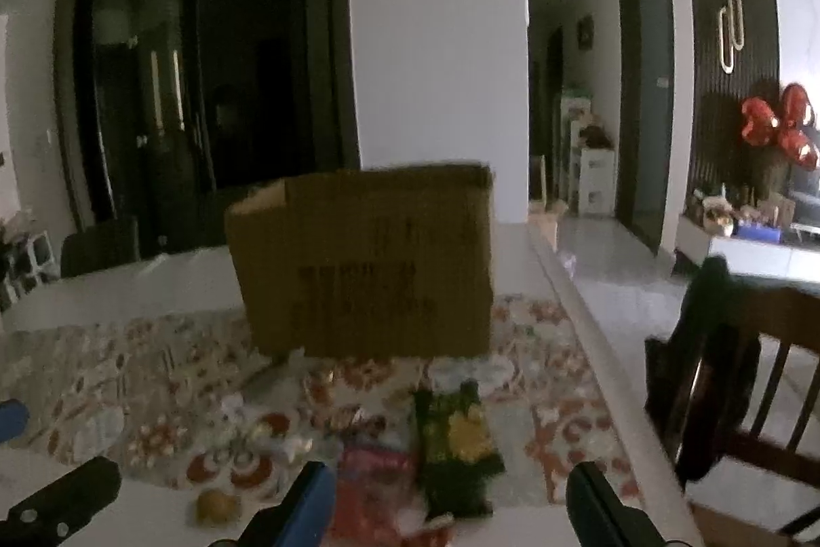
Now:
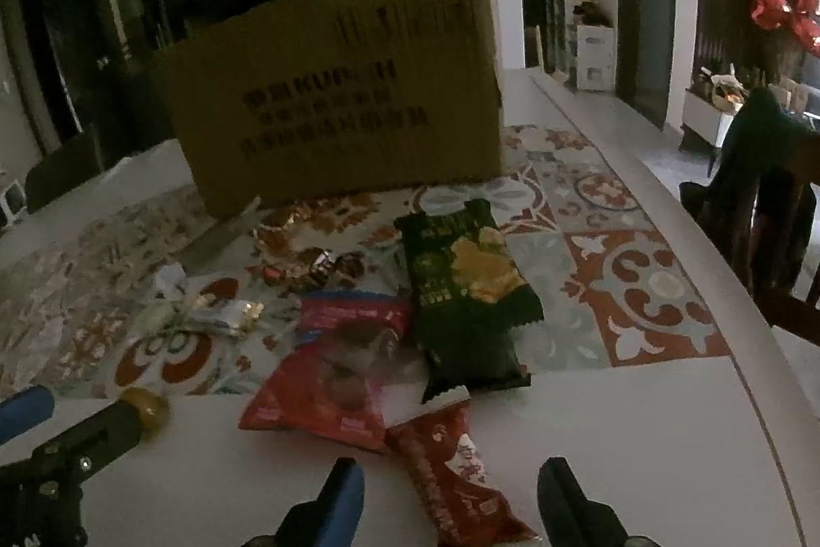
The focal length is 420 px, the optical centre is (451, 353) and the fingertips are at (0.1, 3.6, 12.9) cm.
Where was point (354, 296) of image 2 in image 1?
[380, 447]
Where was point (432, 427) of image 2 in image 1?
[430, 538]
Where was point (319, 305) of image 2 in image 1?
[356, 451]
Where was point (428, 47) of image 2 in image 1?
[440, 253]
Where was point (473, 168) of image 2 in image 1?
[468, 348]
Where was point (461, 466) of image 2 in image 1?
out of view
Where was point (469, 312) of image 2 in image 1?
[456, 468]
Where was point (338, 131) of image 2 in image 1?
[368, 310]
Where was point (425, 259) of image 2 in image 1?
[431, 428]
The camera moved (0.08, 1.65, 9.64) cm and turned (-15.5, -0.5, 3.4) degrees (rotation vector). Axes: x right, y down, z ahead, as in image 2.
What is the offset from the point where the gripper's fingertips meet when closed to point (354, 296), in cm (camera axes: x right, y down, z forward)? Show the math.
In image 1: (380, 447)
Lens distortion: too large to triangulate
Estimated depth ≈ 18.5 cm
Right of the camera ≈ -4.4 cm
Down from the camera ≈ -2.6 cm
Offset = (right, down, depth) - fingertips = (-4.4, -2.6, 18.5) - (0.1, 3.6, 12.9) = (-4.5, -6.2, 5.6) cm
Would the fingertips close on that exact spot? no
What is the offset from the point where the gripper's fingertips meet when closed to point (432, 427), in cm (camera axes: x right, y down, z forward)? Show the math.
In image 1: (430, 538)
Lens distortion: too large to triangulate
Estimated depth ≈ 13.3 cm
Right of the camera = (x - centre x) × depth / focal length = (432 - 451) × 13.3 / 420 = -0.6 cm
Down from the camera = (y - centre y) × depth / focal length = (427 - 353) × 13.3 / 420 = 2.3 cm
Offset = (right, down, depth) - fingertips = (-0.6, 2.3, 13.3) - (0.1, 3.6, 12.9) = (-0.7, -1.3, 0.4) cm
Would the fingertips close on that exact spot? maybe
